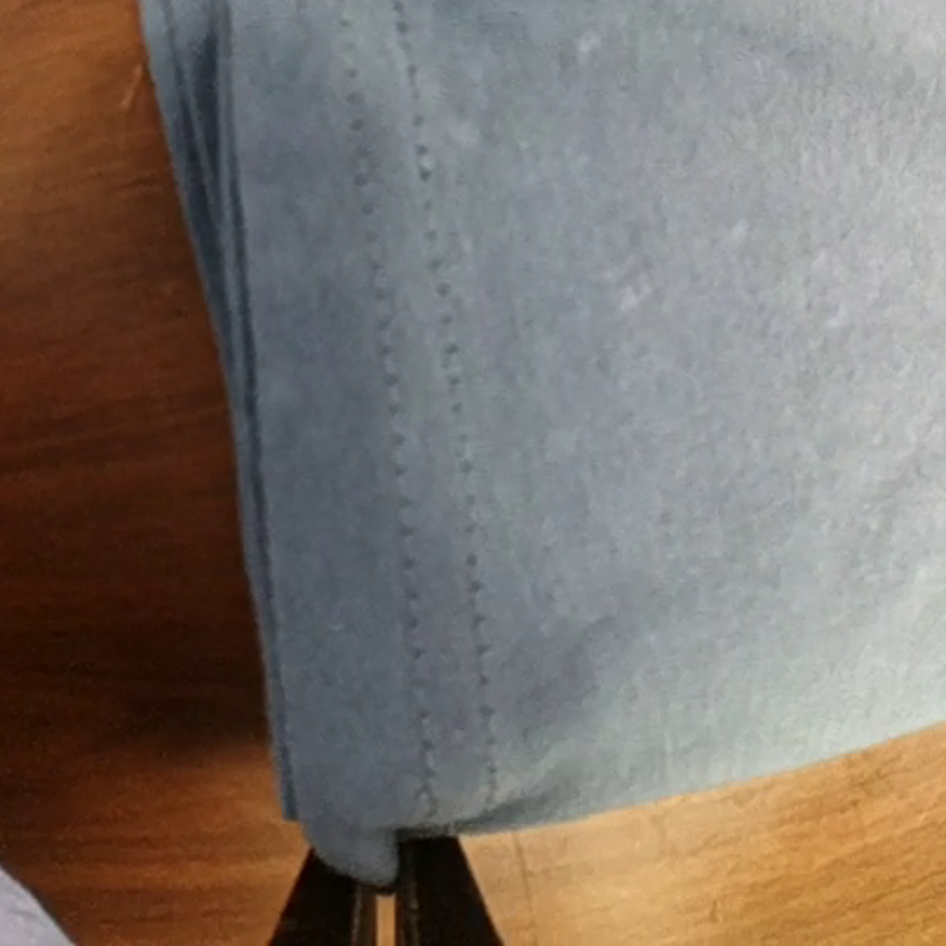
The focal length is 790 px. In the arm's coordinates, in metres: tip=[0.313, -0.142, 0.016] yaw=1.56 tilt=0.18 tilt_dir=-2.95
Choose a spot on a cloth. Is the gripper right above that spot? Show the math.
Cloth: at (646, 170)
Spot straight below the gripper: (387, 761)
Offset right in the picture ≈ 0.028 m
Offset up in the picture ≈ 0.079 m
Picture right, in the arm's axes = (cos(yaw), sin(yaw)) = (cos(1.56), sin(1.56)) = (0.011, 1.000)
Picture up, in the arm's axes = (-sin(yaw), cos(yaw)) = (-1.000, 0.011)
Move = offset right · picture right + offset up · picture up = 0.028 · (0.011, 1.000) + 0.079 · (-1.000, 0.011) = (-0.079, 0.029) m
New position = tip + move = (0.313, -0.142) + (-0.079, 0.029) = (0.234, -0.113) m
Distance to move = √((-0.079)² + 0.029²) = 0.084 m
Lined up (within 0.02 m)? 0.084 ≥ 0.02, so no
